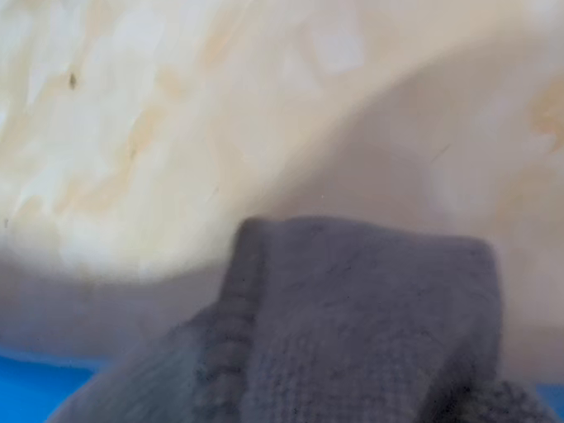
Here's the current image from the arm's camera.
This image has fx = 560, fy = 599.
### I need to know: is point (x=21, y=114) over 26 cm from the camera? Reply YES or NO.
NO.

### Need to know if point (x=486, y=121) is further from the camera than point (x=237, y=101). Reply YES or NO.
NO.

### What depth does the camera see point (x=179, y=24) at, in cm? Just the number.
16.8

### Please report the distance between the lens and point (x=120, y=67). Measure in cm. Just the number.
17.7

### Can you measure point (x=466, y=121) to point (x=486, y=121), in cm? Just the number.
0.5

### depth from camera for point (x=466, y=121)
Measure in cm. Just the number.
13.1

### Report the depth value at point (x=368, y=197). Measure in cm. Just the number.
14.0

